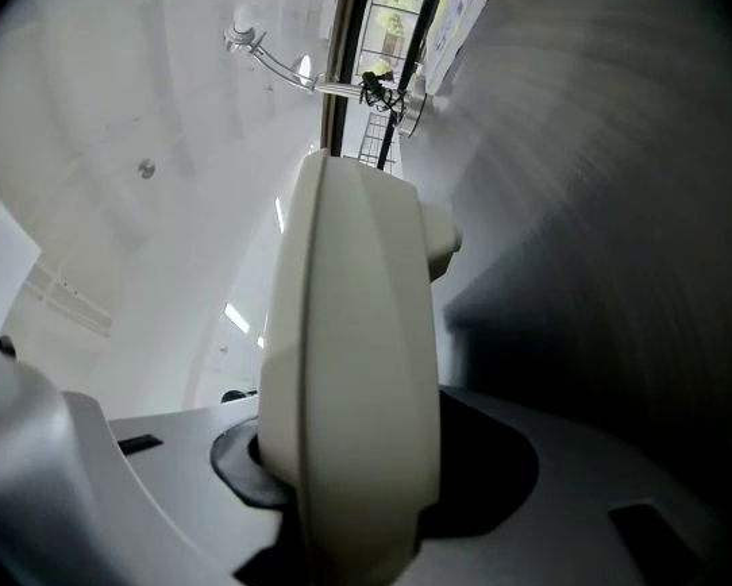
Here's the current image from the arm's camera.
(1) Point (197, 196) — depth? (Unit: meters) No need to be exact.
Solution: Approx. 2.49 m.
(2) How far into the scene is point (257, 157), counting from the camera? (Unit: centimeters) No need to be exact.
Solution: Approx. 327 cm.
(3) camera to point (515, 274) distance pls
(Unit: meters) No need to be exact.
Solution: Approx. 0.11 m.
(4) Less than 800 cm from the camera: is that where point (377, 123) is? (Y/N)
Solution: Y.
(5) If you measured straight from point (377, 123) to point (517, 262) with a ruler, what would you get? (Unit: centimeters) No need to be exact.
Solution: Approx. 790 cm.
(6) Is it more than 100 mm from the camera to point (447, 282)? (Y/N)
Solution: Y.
